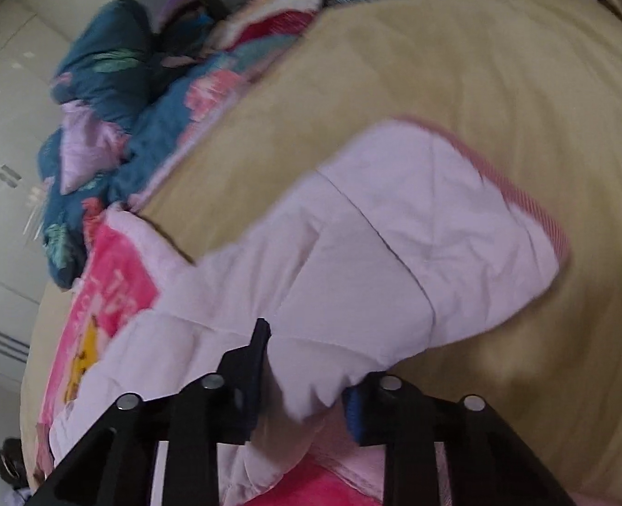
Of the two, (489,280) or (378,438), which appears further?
(489,280)

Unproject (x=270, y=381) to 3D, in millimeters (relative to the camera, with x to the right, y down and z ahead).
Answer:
(-14, 45, 91)

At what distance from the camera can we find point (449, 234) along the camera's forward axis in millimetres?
109

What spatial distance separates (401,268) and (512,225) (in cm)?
5.3

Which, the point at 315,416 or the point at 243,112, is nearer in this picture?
the point at 315,416

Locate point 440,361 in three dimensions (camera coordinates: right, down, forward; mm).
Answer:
(58, 48, 110)

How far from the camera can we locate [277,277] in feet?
0.467

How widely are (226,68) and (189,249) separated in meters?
0.343

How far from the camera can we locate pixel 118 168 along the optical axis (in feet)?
1.590

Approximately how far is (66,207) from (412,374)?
719mm

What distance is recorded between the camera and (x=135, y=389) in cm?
15.4

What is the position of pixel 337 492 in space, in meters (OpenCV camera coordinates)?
(0.013, 0.105, 0.091)

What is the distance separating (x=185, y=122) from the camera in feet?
1.351

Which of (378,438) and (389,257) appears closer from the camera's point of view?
(378,438)

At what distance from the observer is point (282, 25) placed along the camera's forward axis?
438 millimetres

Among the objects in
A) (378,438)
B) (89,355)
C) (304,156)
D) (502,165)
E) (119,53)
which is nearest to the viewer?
(378,438)

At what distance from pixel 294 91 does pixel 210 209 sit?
17.5cm

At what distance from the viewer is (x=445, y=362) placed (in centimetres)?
10.8

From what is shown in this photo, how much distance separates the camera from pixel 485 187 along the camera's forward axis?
0.110m

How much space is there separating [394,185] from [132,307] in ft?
0.910

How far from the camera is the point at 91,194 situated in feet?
1.536

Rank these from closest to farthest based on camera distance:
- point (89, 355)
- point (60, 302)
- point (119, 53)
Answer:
point (89, 355), point (119, 53), point (60, 302)

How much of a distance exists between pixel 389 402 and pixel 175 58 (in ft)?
3.047
